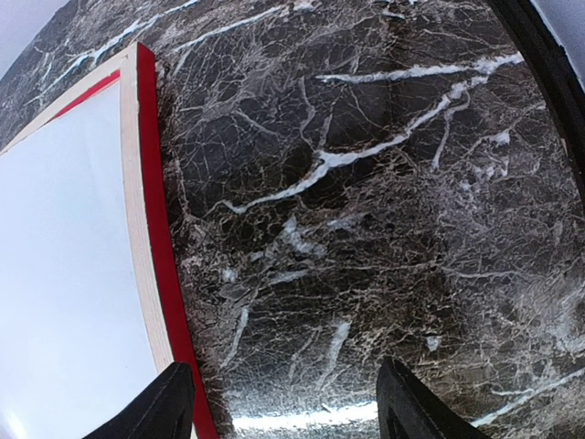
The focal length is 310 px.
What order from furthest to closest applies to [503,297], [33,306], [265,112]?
[33,306], [265,112], [503,297]

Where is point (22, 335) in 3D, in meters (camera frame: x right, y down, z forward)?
(-0.281, 0.123, 0.238)

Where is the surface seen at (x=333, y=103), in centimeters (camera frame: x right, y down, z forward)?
(2.5, -6.0, 15.2)

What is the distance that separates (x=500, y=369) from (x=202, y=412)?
168mm

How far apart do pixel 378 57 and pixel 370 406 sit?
0.183 meters

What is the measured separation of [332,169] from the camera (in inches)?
5.94

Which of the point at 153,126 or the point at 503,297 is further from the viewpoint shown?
the point at 153,126

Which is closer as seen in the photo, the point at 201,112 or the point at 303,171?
the point at 303,171

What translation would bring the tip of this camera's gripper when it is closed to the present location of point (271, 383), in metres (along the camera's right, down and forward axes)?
(-0.007, 0.038, 0.062)

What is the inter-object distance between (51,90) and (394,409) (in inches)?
14.40

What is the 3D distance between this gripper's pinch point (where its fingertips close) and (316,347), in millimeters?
59

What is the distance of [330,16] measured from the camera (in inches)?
6.05

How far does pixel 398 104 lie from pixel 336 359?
0.430ft

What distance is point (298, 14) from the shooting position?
0.160 metres

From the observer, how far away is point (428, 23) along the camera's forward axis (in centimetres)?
13.6

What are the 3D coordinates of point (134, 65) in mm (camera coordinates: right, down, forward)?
(-98, -101, 172)

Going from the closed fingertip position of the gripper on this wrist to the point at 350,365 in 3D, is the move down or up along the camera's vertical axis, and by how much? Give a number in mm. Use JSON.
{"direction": "down", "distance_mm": 21}

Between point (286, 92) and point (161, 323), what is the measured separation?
0.142m

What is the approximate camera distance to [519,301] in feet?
0.389

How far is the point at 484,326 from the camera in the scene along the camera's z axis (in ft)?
0.406

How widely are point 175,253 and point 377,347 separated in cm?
12.4

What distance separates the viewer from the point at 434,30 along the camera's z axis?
0.136 metres

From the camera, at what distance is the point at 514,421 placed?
0.369 ft

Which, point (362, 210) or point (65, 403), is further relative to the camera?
point (65, 403)

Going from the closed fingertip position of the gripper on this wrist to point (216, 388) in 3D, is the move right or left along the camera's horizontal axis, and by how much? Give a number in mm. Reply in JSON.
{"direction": "left", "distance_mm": 41}

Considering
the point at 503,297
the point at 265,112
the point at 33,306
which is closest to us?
the point at 503,297

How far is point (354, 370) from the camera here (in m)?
0.143
